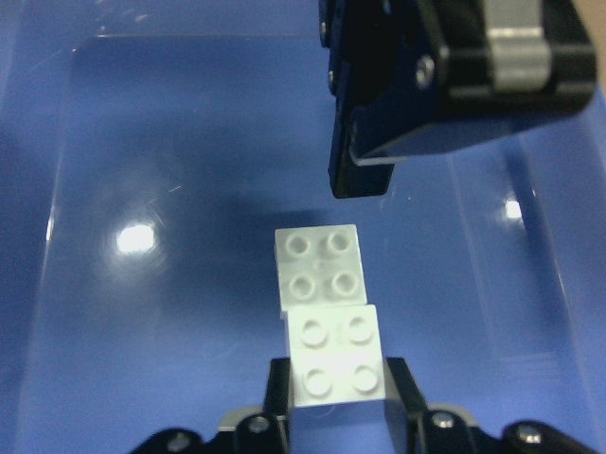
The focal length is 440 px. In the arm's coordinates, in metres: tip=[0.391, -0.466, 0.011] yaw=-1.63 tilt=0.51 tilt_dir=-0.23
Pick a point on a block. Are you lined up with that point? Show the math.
Block: pixel (333, 340)
Where the gripper would land: (337, 385)
Offset right in the picture ≈ -0.003 m
Offset up in the picture ≈ 0.014 m
Picture right, in the arm's axes = (cos(yaw), sin(yaw)) = (cos(-1.63), sin(-1.63)) = (-0.059, -0.998)
Picture up, in the arm's axes = (-sin(yaw), cos(yaw)) = (0.998, -0.059)
Move = offset right · picture right + offset up · picture up = -0.003 · (-0.059, -0.998) + 0.014 · (0.998, -0.059) = (0.014, 0.002) m
Goal = tip + move = (0.391, -0.466) + (0.014, 0.002) = (0.405, -0.464) m
Distance to move = √(0.014² + 0.002²) = 0.014 m
Lined up (within 0.02 m)? 0.014 < 0.02, so yes
